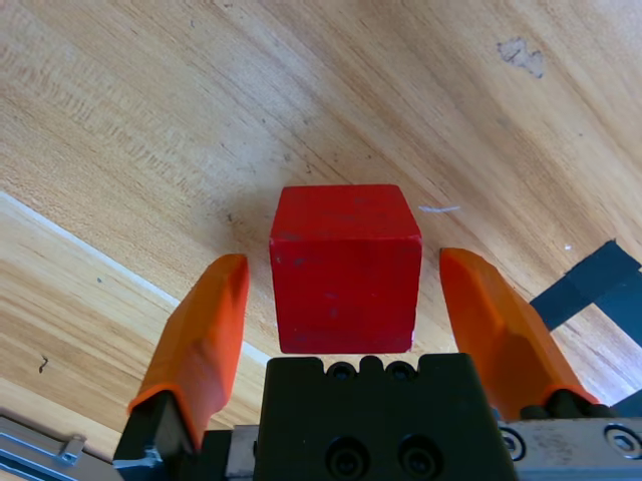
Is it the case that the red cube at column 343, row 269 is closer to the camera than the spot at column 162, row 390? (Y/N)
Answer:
N
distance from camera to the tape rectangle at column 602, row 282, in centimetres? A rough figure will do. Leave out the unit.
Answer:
15
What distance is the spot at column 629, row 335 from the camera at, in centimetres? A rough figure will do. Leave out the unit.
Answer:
17
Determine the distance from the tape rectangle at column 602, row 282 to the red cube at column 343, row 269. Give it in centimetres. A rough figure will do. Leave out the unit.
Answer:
12
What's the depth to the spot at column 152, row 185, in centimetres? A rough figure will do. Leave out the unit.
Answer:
14
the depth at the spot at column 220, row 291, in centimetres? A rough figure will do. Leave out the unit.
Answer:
12
